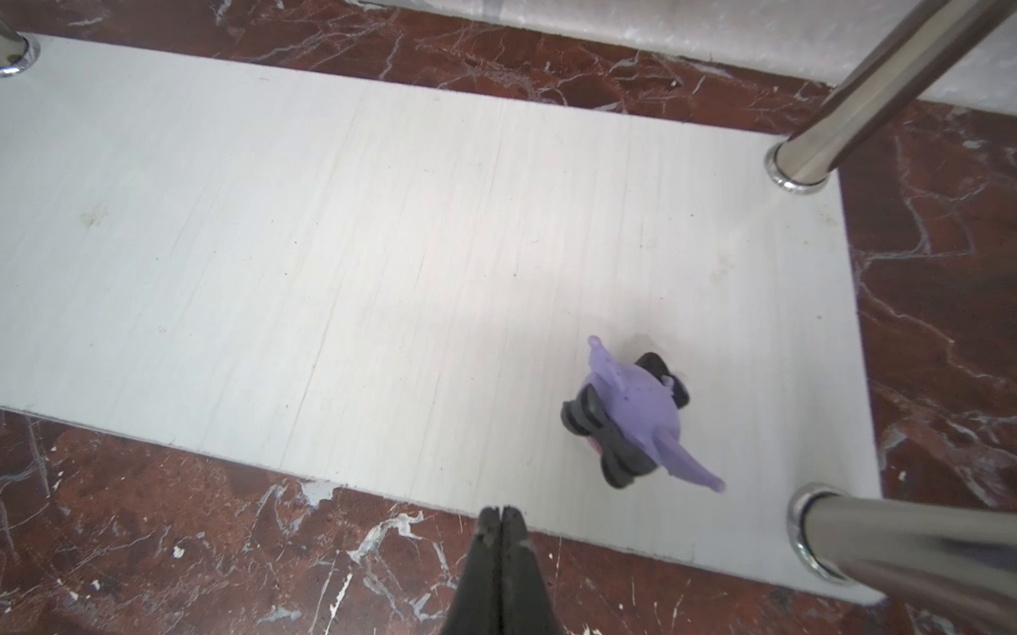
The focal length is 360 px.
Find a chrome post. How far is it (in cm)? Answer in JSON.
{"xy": [853, 117], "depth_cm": 15.0}
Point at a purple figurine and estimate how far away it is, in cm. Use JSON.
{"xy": [623, 411], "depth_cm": 11.2}
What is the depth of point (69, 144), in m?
0.199
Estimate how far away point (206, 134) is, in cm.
19.9
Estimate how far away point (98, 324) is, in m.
0.165
